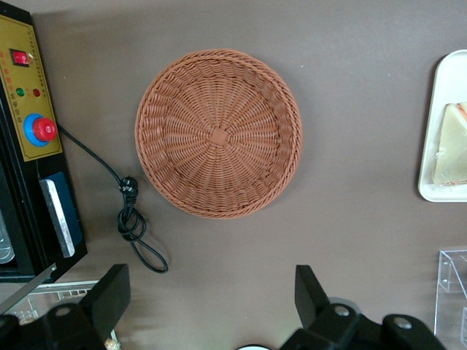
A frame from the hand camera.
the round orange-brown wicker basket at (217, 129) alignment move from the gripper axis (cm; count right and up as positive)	[-1.8, 8.2]
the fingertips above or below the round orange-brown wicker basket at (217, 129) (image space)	below
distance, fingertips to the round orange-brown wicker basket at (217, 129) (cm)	39.0
